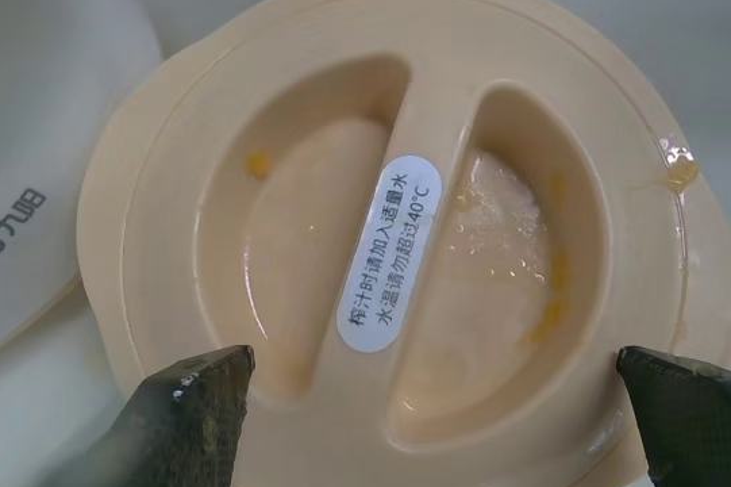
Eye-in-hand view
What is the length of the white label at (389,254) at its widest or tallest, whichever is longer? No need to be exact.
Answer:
40 millimetres
